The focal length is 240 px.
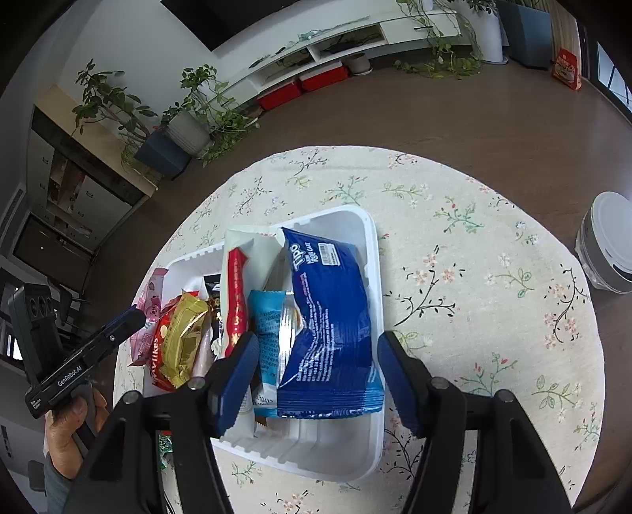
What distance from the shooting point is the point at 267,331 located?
0.483 feet

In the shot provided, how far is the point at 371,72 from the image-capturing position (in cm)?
125.0

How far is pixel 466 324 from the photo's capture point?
0.13m

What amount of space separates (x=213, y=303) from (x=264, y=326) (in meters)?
0.07

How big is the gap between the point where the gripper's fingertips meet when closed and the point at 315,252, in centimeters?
5.4

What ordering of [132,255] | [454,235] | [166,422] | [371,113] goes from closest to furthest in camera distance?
1. [166,422]
2. [454,235]
3. [371,113]
4. [132,255]

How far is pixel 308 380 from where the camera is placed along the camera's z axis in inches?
4.52

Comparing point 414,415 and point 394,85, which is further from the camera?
point 394,85

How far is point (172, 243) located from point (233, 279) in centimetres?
29.3

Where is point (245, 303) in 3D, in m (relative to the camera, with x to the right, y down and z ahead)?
(-0.047, 0.019, 0.153)

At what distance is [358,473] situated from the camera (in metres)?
0.10

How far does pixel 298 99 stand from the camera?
1494 mm

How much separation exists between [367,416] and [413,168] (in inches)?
8.25

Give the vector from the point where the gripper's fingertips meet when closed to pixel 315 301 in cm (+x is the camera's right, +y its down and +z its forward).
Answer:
(-0.2, -2.2, 0.0)

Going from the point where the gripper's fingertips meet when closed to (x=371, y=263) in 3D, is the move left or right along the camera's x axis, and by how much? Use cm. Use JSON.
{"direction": "right", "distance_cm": 3.4}

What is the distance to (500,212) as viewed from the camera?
14.2cm

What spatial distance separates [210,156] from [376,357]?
2.12 m

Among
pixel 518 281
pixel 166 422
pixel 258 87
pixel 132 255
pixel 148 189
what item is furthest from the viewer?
pixel 148 189

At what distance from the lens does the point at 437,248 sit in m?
0.16

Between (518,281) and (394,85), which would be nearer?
(518,281)

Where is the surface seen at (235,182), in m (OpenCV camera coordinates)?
(-0.116, -0.131, 0.313)

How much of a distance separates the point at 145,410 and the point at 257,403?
0.273 ft

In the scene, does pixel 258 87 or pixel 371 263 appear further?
pixel 258 87

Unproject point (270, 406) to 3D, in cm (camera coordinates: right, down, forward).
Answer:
(-2.8, 8.0, 12.9)

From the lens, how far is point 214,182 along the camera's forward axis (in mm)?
1494

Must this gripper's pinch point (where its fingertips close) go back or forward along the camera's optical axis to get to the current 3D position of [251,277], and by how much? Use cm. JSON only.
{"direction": "forward", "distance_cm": 4.0}
